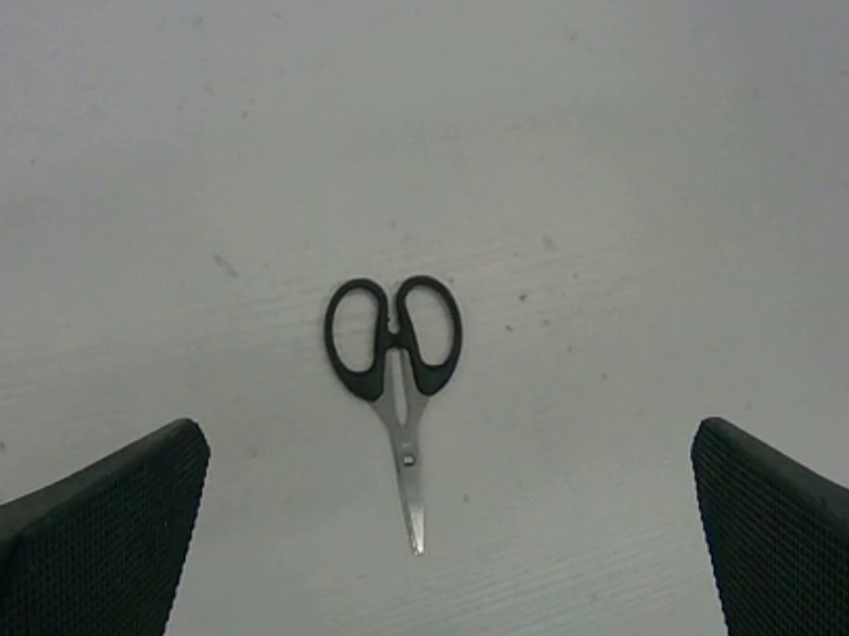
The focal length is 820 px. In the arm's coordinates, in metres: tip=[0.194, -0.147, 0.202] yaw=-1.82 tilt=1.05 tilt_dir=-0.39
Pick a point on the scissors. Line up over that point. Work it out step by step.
Scissors: at (395, 370)
Where the gripper would land: (344, 493)
Gap right in the image ≈ 0.019 m
Gap up in the image ≈ 0.051 m
Image right, in the arm's axes = (cos(yaw), sin(yaw)) = (cos(-1.82), sin(-1.82)) = (-0.247, -0.969)
Image up, in the arm's axes = (-sin(yaw), cos(yaw)) = (0.969, -0.247)
Move = gap right · image right + gap up · image up = 0.019 · (-0.247, -0.969) + 0.051 · (0.969, -0.247) = (0.045, -0.031) m
Target = tip + move = (0.194, -0.147) + (0.045, -0.031) = (0.239, -0.178) m
Distance to move = √(0.045² + (-0.031)²) = 0.055 m
Lined up to begin with (within 0.02 m)? 0.055 ≥ 0.02, so no
